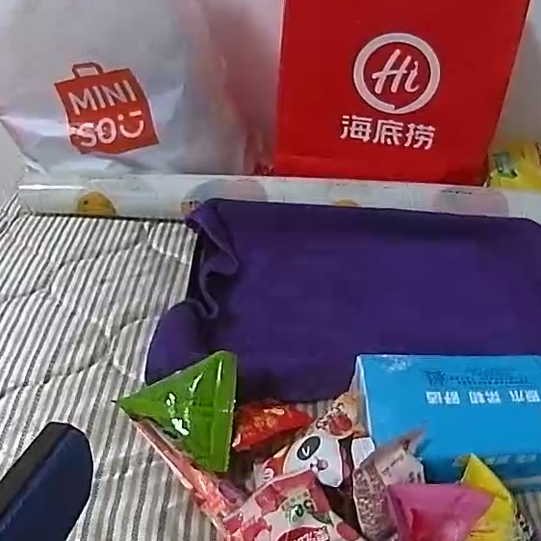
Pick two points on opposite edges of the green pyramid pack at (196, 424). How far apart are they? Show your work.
Physical span ≈ 6.8 cm
Endpoints: (173, 373), (219, 474)
Span in the image = √((219 - 173)² + (474 - 373)²) = 111 px
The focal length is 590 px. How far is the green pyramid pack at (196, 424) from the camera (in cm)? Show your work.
Distance = focal length × physical span / span in the image = 590 × 6.8 / 111 = 36.1 cm
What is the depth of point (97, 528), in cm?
31.6
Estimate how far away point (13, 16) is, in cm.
43.8
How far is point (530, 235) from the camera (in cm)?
58.5
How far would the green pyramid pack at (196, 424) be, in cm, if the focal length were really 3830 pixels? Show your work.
Distance = focal length × physical span / span in the image = 3830 × 6.8 / 111 = 234.6 cm
